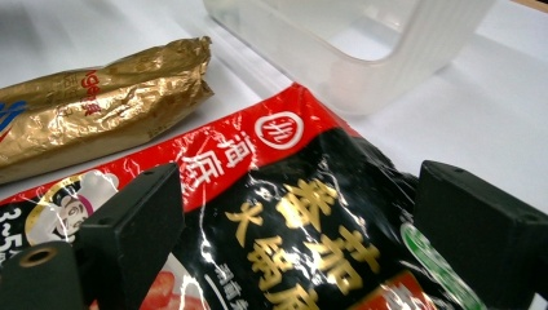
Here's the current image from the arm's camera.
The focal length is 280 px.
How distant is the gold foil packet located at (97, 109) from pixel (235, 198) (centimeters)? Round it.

Roughly 11 cm in a straight line.

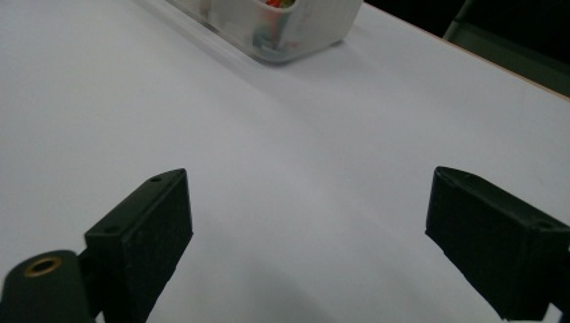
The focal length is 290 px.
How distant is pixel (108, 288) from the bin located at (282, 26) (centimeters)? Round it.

Roughly 22 cm in a straight line.

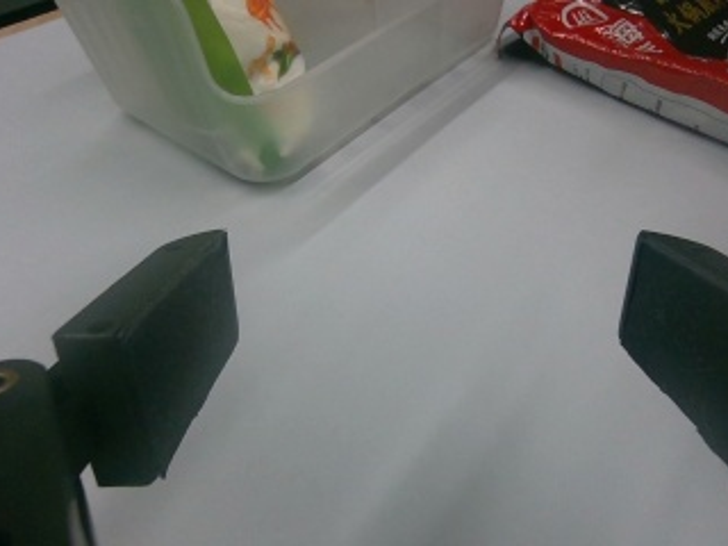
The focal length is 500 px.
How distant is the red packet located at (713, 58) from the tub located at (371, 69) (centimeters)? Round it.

Roughly 18 cm in a straight line.

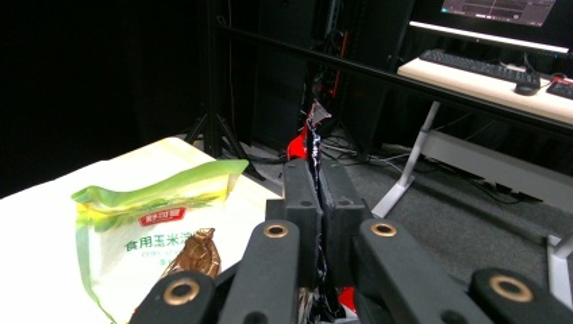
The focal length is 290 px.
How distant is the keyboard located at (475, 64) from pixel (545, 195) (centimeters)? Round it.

Roughly 72 cm in a straight line.

